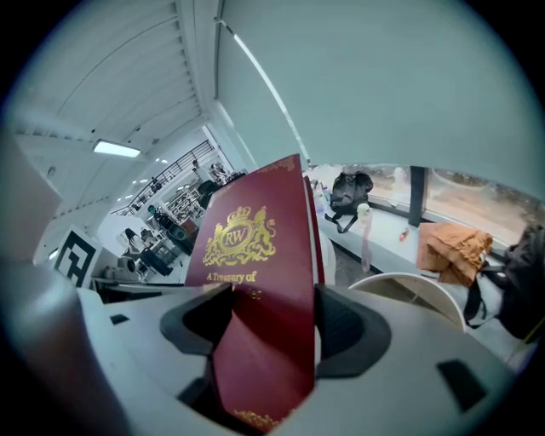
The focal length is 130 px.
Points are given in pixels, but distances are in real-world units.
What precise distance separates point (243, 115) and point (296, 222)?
215.2 centimetres

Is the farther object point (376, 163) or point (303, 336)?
point (376, 163)

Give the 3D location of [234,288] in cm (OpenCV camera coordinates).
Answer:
(-3.2, 5.6, 9.6)

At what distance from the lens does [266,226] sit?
106 mm

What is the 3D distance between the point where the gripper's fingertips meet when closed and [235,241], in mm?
44

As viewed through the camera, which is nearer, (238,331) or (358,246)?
(238,331)

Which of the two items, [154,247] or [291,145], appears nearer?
[291,145]

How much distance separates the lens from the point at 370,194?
882mm

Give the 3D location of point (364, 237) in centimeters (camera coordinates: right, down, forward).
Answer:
(57.4, 10.8, 71.7)

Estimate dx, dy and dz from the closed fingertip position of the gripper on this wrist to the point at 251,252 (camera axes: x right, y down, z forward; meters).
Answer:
(-0.011, -0.027, -0.004)

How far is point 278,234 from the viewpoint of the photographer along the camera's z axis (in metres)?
0.099

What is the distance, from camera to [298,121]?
850mm

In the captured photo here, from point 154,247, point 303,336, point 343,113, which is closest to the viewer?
point 303,336

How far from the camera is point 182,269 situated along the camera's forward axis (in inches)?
97.53

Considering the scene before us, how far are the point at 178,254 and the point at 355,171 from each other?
452.3 cm

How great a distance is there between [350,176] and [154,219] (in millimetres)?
3496

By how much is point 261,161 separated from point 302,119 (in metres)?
1.426

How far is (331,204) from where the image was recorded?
1.007m

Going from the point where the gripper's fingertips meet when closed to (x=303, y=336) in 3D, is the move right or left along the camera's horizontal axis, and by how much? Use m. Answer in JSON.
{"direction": "right", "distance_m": 0.025}

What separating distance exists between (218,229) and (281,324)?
0.341 feet

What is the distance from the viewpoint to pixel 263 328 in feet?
0.241

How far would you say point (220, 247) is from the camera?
11.8 centimetres

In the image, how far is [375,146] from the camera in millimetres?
500

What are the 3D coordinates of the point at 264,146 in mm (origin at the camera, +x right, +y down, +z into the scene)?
(-129, -1041, 1682)

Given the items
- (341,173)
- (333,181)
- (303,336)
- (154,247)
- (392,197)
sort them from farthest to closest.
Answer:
1. (154,247)
2. (333,181)
3. (341,173)
4. (392,197)
5. (303,336)

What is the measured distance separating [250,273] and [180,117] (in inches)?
143.70

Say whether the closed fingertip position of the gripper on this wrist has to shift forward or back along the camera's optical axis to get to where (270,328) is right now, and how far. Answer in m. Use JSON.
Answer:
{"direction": "back", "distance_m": 0.035}
